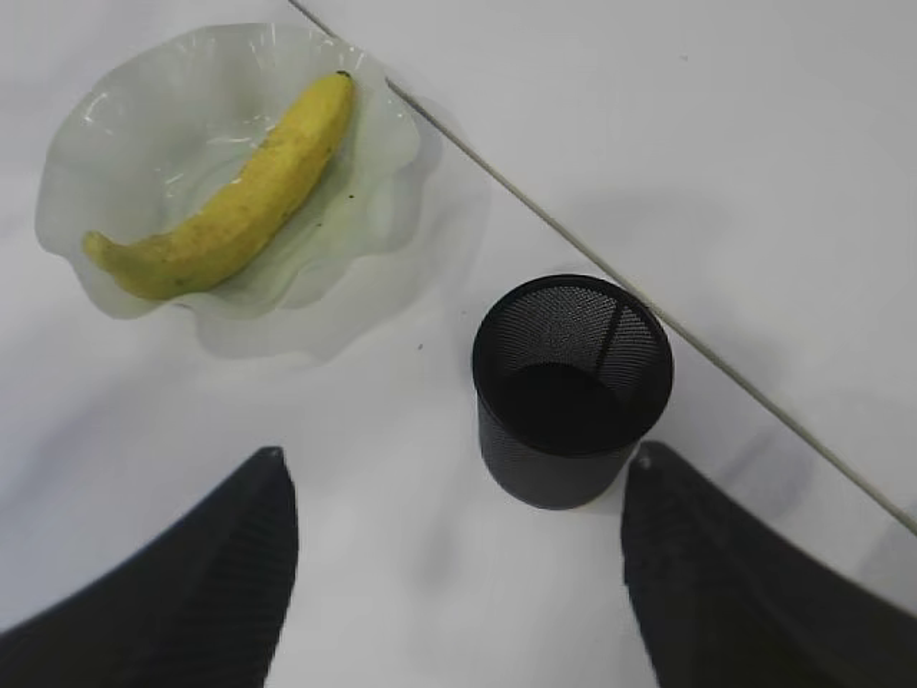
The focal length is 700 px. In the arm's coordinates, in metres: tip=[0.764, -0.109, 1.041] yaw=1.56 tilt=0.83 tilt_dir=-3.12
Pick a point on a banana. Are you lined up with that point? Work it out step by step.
Banana: pixel (231, 201)
Where the gripper would land if lowered vertically: (466, 566)
Error right in the picture ≈ -0.135 m
Error up in the picture ≈ 0.207 m
Picture right, in the arm's axes = (cos(yaw), sin(yaw)) = (cos(1.56), sin(1.56)) = (0.011, 1.000)
Picture up, in the arm's axes = (-sin(yaw), cos(yaw)) = (-1.000, 0.011)
Move = error right × picture right + error up × picture up = -0.135 × (0.011, 1.000) + 0.207 × (-1.000, 0.011) = (-0.208, -0.133) m
Target = tip + move = (0.764, -0.109) + (-0.208, -0.133) = (0.556, -0.242) m
Distance to move = √((-0.208)² + (-0.133)²) = 0.247 m
Lined up (within 0.02 m)? 0.247 ≥ 0.02, so no
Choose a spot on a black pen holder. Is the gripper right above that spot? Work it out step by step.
Black pen holder: pixel (573, 389)
Where the gripper would land if lowered vertically: (466, 566)
Error right in the picture ≈ 0.062 m
Error up in the picture ≈ 0.090 m
Picture right, in the arm's axes = (cos(yaw), sin(yaw)) = (cos(1.56), sin(1.56)) = (0.011, 1.000)
Picture up, in the arm's axes = (-sin(yaw), cos(yaw)) = (-1.000, 0.011)
Move = error right × picture right + error up × picture up = 0.062 × (0.011, 1.000) + 0.090 × (-1.000, 0.011) = (-0.089, 0.063) m
Target = tip + move = (0.764, -0.109) + (-0.089, 0.063) = (0.675, -0.046) m
Distance to move = √((-0.089)² + 0.063²) = 0.109 m
Lined up (within 0.02 m)? 0.109 ≥ 0.02, so no
